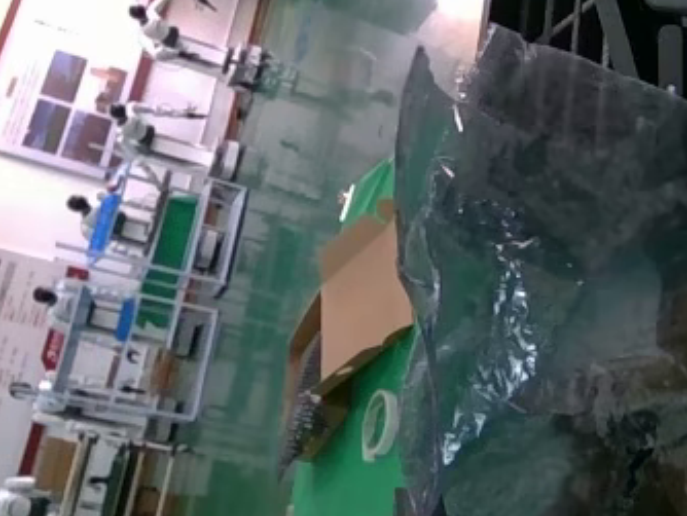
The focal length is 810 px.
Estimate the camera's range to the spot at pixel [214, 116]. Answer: 7.67 m.
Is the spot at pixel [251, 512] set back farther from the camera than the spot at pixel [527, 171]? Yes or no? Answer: Yes
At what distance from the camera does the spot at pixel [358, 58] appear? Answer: Estimated at 4.57 m.
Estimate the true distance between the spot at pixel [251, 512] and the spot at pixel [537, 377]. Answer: Around 4.44 m.
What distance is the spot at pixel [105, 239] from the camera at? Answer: 5.97 m or so.
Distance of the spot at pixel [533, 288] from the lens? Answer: Somewhere near 0.18 m.
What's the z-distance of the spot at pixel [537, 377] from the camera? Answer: The camera is 0.18 m from the spot at pixel [537, 377].
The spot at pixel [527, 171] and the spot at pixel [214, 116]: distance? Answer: That's roughly 7.70 m.
